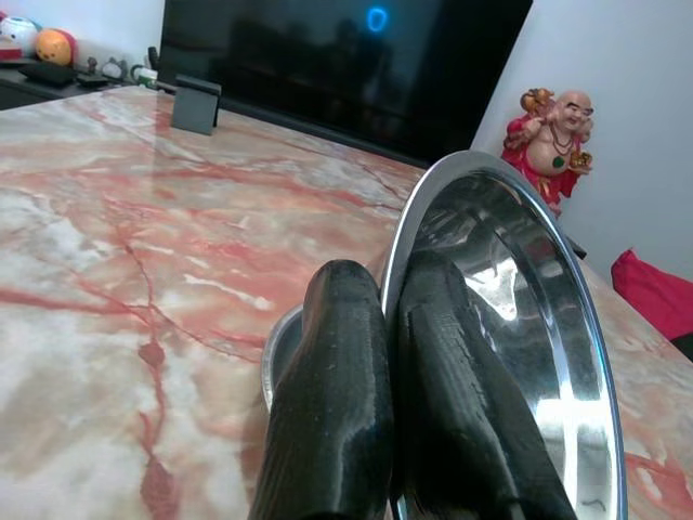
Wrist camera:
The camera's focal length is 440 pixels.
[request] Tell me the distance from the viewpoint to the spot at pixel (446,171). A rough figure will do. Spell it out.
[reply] Twelve centimetres.
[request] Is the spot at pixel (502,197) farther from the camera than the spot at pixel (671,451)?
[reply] Nope.
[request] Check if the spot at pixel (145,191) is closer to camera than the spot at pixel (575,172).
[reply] Yep.
